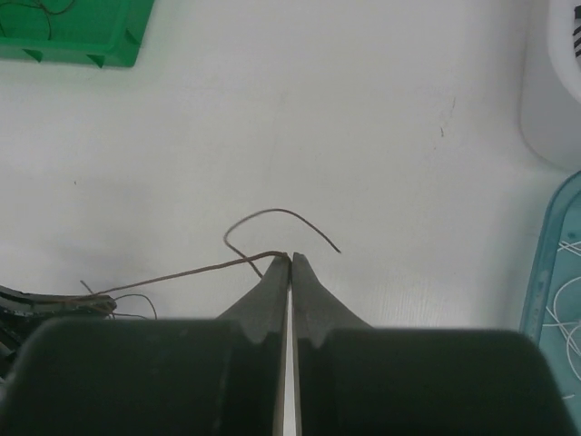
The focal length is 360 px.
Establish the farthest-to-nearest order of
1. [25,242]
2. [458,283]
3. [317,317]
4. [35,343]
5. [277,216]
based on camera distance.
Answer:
1. [25,242]
2. [277,216]
3. [458,283]
4. [317,317]
5. [35,343]

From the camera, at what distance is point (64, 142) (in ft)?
1.82

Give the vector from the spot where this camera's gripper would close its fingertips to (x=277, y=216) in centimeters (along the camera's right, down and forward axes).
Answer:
(-2.1, -2.0, 32.1)

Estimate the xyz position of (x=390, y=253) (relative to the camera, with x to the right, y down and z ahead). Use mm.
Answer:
(120, 44, 437)

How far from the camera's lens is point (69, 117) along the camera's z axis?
0.56 meters

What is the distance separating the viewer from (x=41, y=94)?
1.923 ft

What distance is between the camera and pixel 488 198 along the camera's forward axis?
0.43 meters

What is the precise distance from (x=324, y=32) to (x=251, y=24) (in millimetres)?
117

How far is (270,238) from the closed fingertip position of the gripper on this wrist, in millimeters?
317

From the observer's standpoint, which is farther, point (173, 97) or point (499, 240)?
point (173, 97)

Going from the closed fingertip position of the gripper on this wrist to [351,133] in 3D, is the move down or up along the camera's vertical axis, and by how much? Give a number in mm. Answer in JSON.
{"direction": "up", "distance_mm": 133}

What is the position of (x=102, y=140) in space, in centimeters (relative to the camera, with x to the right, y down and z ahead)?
(-29.9, -12.2, 54.4)

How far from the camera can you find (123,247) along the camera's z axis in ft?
1.63

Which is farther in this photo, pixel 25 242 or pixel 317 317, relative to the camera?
pixel 25 242

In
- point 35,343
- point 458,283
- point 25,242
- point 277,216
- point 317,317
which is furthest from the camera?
point 25,242

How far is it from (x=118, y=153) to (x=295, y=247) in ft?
1.02

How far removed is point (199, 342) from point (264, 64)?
0.56 metres

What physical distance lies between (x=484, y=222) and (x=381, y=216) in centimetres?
12.3

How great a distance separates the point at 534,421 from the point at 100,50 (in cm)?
62.7

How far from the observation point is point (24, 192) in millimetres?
546

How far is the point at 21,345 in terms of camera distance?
11.22 inches

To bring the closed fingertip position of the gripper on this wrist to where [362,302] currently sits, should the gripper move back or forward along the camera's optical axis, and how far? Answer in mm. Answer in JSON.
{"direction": "forward", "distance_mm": 280}

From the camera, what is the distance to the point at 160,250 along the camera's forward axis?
486 mm

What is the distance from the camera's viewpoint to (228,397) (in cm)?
3.2

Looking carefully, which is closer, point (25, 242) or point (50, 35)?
point (25, 242)

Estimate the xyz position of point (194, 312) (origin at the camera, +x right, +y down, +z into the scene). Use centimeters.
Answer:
(-13.0, 12.2, 45.9)

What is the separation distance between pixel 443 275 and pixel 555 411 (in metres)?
0.43
